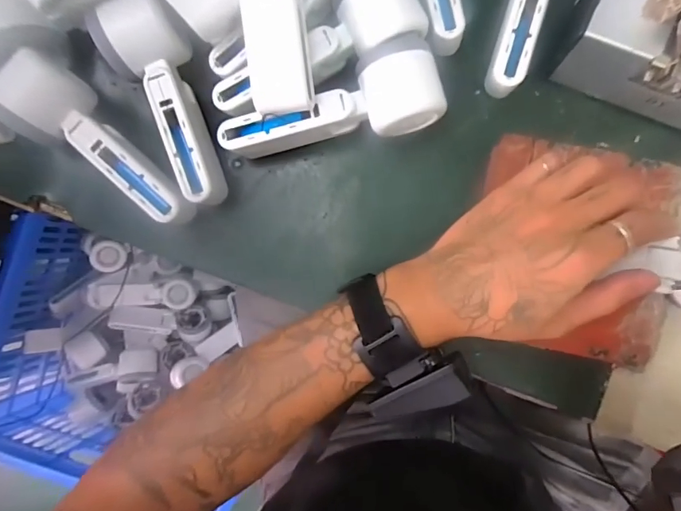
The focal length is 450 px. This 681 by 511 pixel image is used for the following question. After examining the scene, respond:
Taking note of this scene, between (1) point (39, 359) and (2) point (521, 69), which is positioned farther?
(1) point (39, 359)

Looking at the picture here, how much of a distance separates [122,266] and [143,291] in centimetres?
5.4

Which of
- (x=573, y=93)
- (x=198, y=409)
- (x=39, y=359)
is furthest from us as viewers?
(x=39, y=359)

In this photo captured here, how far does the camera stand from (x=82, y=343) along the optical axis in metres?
0.796

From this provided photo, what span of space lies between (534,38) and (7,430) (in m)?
0.876

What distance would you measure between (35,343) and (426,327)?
2.480 feet

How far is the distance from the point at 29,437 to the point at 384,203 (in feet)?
2.354

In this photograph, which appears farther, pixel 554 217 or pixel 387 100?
pixel 387 100

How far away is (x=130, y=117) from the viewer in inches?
15.52

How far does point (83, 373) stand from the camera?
0.793 meters

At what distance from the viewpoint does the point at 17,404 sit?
0.804 m

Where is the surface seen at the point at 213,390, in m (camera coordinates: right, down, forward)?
(-0.078, 0.085, 0.297)

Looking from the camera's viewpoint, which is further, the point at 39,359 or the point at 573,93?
the point at 39,359

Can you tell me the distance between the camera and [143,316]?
0.802 metres

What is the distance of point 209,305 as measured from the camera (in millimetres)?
846

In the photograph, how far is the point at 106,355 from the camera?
804mm

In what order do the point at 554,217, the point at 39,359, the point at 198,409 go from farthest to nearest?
the point at 39,359 → the point at 198,409 → the point at 554,217

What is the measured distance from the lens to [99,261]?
0.790 metres

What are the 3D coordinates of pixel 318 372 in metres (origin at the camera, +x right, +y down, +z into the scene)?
(-0.012, 0.072, 0.285)

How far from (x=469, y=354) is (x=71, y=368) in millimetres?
742

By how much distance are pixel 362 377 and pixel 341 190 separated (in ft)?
0.504

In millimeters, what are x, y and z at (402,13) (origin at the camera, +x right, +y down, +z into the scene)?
(46, -176, 316)

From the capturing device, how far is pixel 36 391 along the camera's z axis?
837 mm
